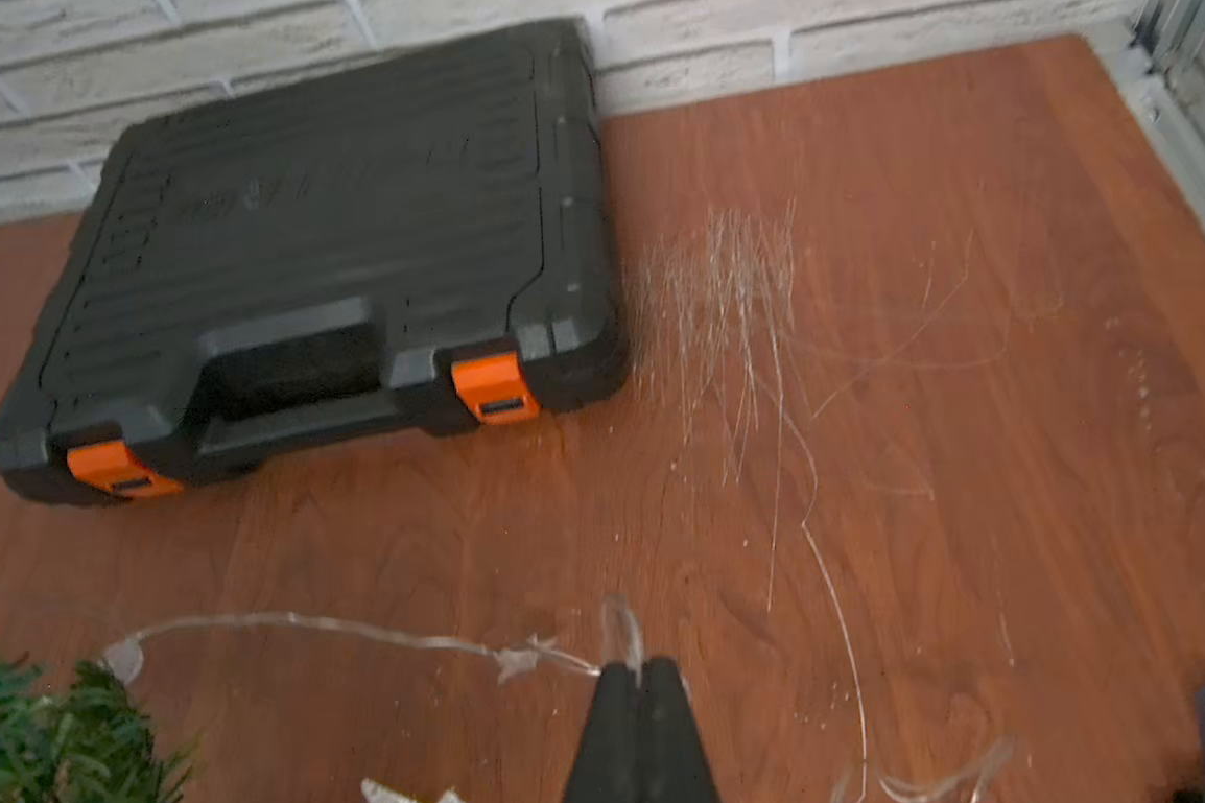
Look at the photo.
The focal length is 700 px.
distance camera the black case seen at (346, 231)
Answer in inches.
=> Approx. 16.9 in
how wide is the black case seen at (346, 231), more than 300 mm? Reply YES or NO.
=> YES
